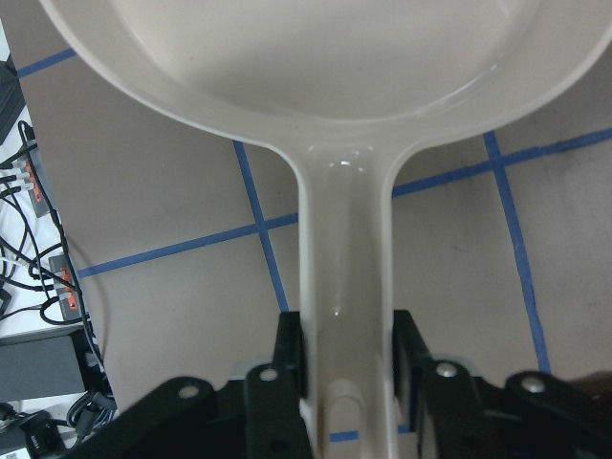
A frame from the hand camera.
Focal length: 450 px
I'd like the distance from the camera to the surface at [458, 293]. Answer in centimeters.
43.4 centimeters
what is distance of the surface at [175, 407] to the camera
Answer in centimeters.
9.8 centimeters
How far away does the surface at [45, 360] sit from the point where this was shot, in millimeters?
624 millimeters
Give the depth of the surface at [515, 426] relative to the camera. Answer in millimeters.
100 millimeters
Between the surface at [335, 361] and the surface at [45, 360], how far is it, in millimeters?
626 millimeters
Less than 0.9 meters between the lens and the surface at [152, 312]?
yes
